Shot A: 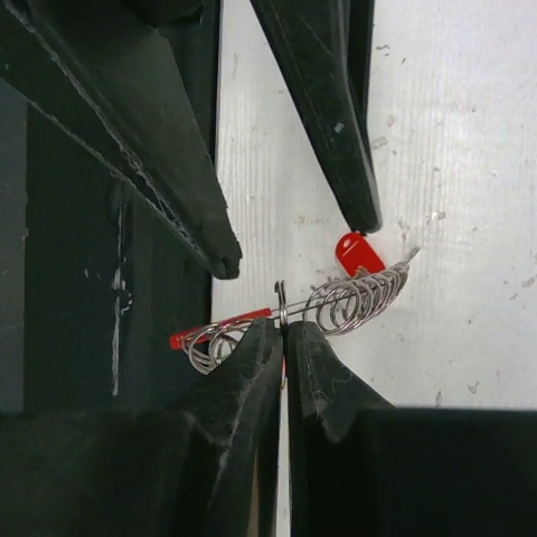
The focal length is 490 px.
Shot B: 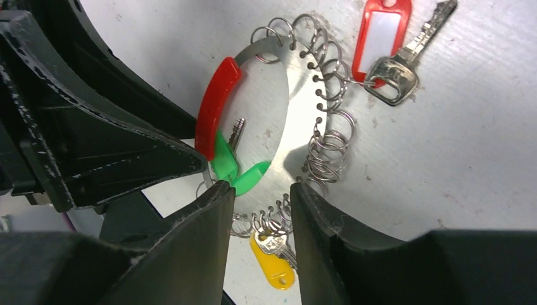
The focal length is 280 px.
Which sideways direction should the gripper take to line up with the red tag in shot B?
Right
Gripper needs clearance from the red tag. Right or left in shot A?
Left
